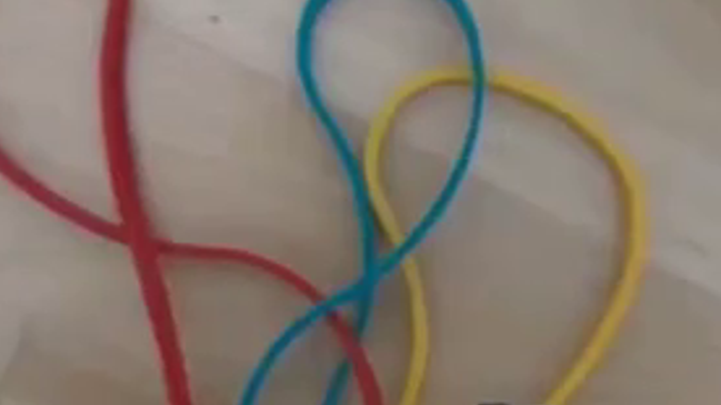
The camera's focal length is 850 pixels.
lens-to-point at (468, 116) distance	130 mm
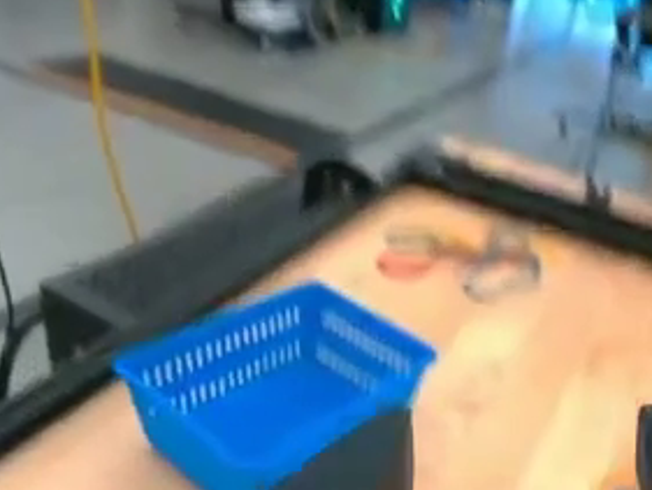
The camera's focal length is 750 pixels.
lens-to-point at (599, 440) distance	469 mm
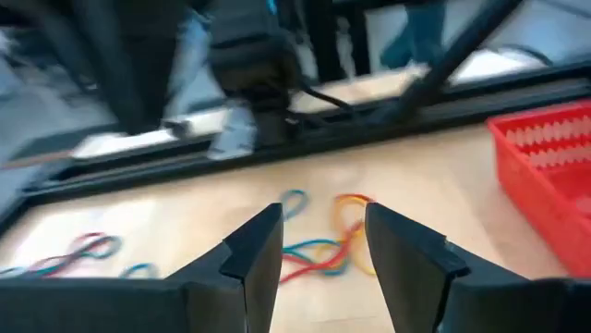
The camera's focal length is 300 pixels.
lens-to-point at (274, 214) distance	93 mm
